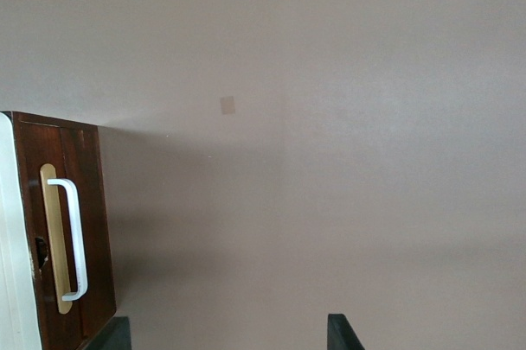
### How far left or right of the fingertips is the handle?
left 232 millimetres

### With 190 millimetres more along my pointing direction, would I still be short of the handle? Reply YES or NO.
YES

